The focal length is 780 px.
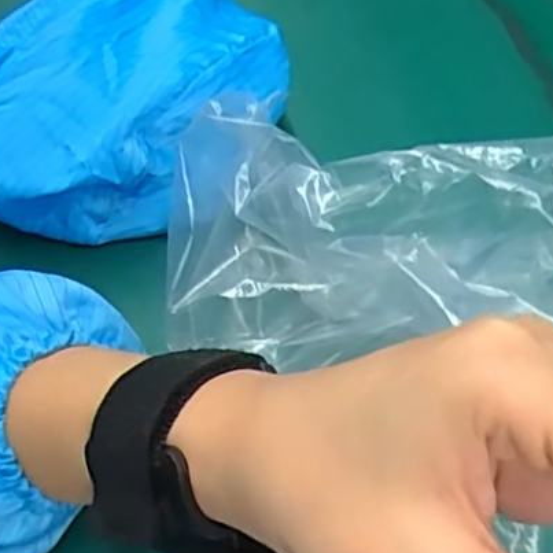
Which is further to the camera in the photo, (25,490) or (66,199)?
(66,199)

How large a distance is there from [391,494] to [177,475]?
0.06 m

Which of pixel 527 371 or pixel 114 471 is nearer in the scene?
pixel 527 371

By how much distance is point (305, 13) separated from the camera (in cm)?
75.9

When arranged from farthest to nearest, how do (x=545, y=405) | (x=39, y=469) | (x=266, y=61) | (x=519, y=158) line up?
(x=266, y=61), (x=519, y=158), (x=39, y=469), (x=545, y=405)

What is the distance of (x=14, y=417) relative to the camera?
228 mm

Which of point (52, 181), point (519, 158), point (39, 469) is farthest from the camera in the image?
point (52, 181)

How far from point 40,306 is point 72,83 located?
15.1 centimetres

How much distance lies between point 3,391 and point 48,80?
19.0 centimetres

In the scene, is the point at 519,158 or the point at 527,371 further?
the point at 519,158

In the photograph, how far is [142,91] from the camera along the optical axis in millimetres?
357

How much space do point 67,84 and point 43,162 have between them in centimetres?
4.3

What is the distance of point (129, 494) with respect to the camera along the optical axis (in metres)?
0.20

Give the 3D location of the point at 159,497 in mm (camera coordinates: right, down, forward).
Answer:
(-30, 57, 198)

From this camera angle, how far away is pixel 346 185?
0.28 m

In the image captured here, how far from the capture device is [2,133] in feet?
1.16

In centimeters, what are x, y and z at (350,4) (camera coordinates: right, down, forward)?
(6.9, -25.8, 75.0)

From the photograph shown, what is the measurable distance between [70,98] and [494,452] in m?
0.27

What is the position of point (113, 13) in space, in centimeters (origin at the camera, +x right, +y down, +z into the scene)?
(-8.6, -13.8, 40.3)

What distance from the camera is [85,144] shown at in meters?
0.35

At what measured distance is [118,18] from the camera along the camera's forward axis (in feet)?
1.32

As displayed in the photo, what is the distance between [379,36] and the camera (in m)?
0.78

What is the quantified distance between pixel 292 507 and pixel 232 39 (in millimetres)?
261
